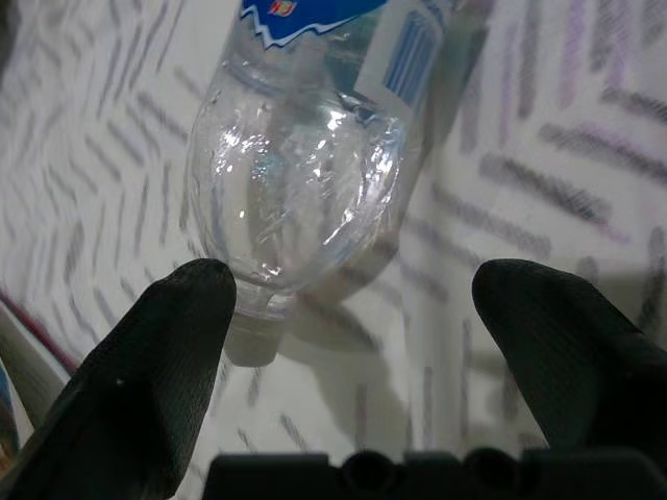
Measured from the camera, the closer of pixel column 582, row 236 and pixel column 76, row 191 is pixel column 582, row 236.
Measured from the camera, the closer of pixel column 517, row 245 and pixel column 117, row 197 is pixel column 517, row 245.
Measured from the camera, the closer of pixel column 639, row 103 and pixel column 179, row 444 is pixel column 179, row 444.
